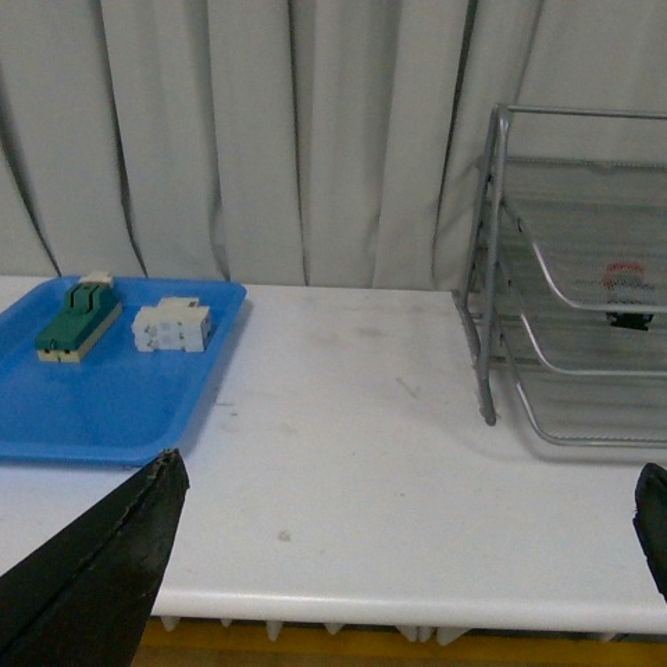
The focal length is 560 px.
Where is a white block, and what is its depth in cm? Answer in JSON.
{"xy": [173, 324], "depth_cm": 58.9}
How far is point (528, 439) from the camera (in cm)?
50.3
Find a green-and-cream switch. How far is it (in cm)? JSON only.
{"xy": [78, 318], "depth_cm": 60.5}
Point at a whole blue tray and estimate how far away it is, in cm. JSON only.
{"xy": [61, 375], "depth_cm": 57.0}
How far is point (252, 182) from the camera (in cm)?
66.4
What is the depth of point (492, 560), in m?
0.394
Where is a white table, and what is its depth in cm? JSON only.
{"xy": [352, 457], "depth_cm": 47.8}
